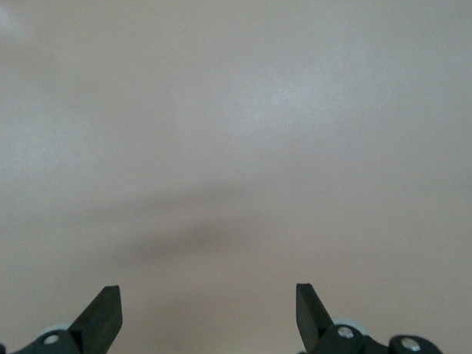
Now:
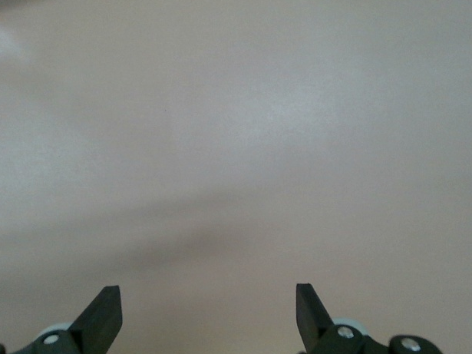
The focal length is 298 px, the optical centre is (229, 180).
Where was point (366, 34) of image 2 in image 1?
[377, 15]
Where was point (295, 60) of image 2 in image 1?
[302, 41]
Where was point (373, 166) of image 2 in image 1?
[380, 152]
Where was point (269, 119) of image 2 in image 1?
[274, 102]
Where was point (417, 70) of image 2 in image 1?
[429, 53]
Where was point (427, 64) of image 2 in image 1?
[440, 46]
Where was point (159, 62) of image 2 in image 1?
[162, 42]
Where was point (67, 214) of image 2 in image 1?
[67, 198]
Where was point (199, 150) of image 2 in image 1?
[202, 133]
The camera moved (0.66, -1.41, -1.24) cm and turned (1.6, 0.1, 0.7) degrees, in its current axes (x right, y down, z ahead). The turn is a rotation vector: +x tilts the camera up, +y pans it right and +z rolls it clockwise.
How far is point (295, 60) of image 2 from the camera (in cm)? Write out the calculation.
Same point in image 1: (302, 41)
Lens distortion: small
Without the rotation = (302, 41) rotated by (-1.6, -0.1, -0.7) degrees = (299, 50)
Disparity in y = 50 - 60 = -10 px
Pixels from centre = 50 - 180 = -130 px
Depth = (focal length × move down - pixels from centre × move ahead) / disparity = (298 × (-1.41) - (-130) × (-1.24)) / (-10) = (-420.18 - 161.2) / (-10) = -581.38 / (-10) = 58.1 cm
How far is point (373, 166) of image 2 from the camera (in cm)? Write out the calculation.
Same point in image 1: (380, 152)
Lens distortion: small
Without the rotation = (380, 152) rotated by (-1.6, -0.1, -0.7) degrees = (379, 159)
Disparity in y = 159 - 166 = -7 px, too small to triangulate
Depth by eye ≈ 60.9 cm
